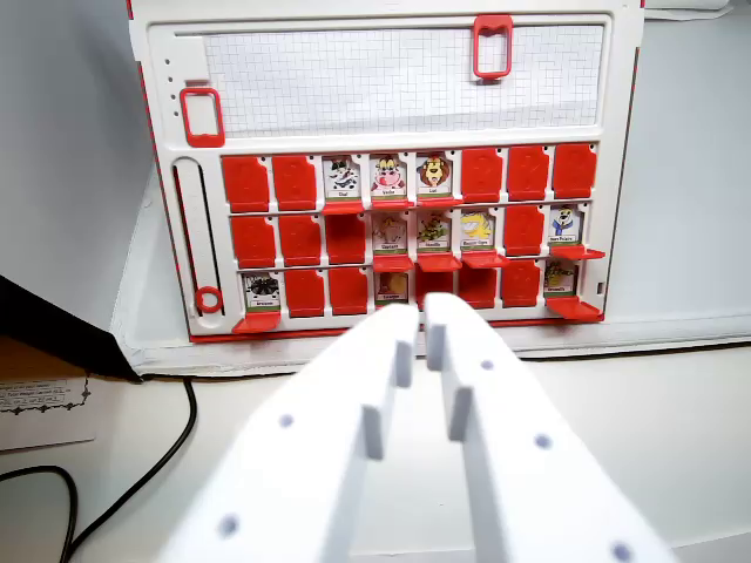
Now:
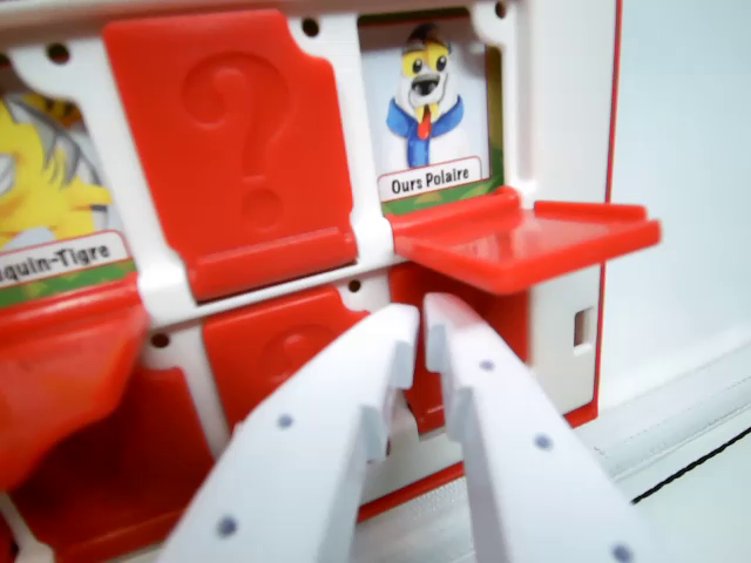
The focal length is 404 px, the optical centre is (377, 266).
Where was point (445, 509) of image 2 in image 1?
[547, 332]
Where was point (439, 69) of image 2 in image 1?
[567, 214]
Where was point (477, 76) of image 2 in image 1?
[577, 216]
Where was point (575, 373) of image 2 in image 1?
[596, 302]
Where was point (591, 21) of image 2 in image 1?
[609, 209]
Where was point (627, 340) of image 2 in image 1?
[623, 302]
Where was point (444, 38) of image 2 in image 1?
[570, 207]
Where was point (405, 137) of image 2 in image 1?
[556, 227]
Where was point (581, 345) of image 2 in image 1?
[600, 294]
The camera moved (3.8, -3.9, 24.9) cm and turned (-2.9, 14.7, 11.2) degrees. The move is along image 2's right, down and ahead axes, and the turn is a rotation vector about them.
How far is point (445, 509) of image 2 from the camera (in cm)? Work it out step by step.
In image 1: (547, 332)
Lens distortion: small
Without the rotation = (547, 332) rotated by (2.9, -14.7, -11.2) degrees = (441, 285)
Disparity in y = 285 - 509 = -224 px
Pixels from centre = 285 - 266 = 19 px
Depth = (focal length * move down - pixels from centre * move ahead) / disparity = (404 * (-3.9) - 19 * 24.9) / (-224) = (-1575.6 - 473.1) / (-224) = -2048.7 / (-224) = 9.1 cm
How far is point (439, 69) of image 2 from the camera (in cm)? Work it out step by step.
In image 1: (567, 214)
Lens distortion: small
Without the rotation = (567, 214) rotated by (2.9, -14.7, -11.2) degrees = (439, 174)
Disparity in y = 174 - 69 = 105 px
Pixels from centre = 174 - 266 = -92 px
Depth = (focal length * move down - pixels from centre * move ahead) / disparity = (404 * (-3.9) - (-92) * 24.9) / 105 = (-1575.6 - (-2290.8)) / 105 = 715.2 / 105 = 6.8 cm
